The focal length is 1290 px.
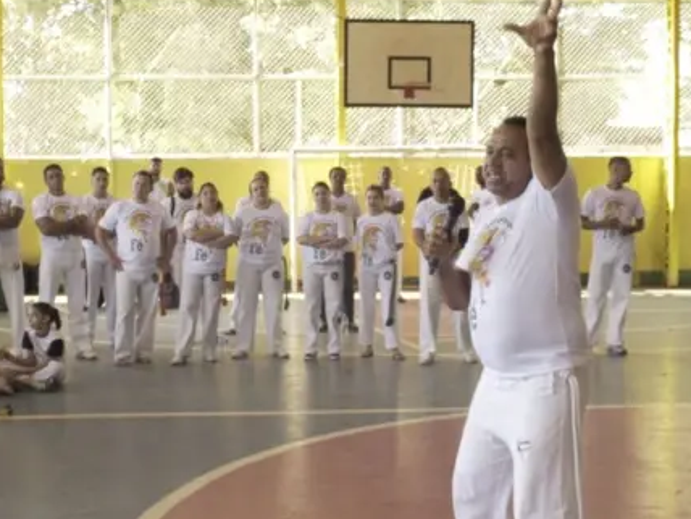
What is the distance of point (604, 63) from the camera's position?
24104 mm

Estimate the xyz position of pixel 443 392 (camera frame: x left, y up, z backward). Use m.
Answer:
(-0.88, -1.19, -11.64)

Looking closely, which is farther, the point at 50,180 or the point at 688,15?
the point at 688,15

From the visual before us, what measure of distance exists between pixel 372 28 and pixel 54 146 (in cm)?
625

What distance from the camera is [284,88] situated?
23.4 meters

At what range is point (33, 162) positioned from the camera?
74.9 ft

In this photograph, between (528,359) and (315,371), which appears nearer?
(528,359)

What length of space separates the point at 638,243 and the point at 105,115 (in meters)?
10.1

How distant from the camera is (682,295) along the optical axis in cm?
2224

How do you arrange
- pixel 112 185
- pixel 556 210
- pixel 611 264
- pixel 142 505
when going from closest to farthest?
1. pixel 556 210
2. pixel 142 505
3. pixel 611 264
4. pixel 112 185

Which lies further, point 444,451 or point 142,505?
point 444,451

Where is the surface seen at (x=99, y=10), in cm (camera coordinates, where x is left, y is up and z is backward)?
(443, 448, -2295)

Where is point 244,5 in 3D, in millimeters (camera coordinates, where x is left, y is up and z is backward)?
(1832, 4606, -23282)

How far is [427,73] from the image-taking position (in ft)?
69.4

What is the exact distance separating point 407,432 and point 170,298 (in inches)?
379

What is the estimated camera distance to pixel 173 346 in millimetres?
15139

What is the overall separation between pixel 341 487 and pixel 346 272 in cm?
833

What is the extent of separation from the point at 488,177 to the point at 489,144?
0.38 ft

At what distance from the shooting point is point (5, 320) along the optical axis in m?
17.6

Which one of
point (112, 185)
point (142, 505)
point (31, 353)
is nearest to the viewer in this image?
point (142, 505)

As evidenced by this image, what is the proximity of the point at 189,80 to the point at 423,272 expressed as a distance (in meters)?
10.3

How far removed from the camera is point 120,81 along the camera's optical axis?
75.5 ft

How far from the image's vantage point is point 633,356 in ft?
45.8
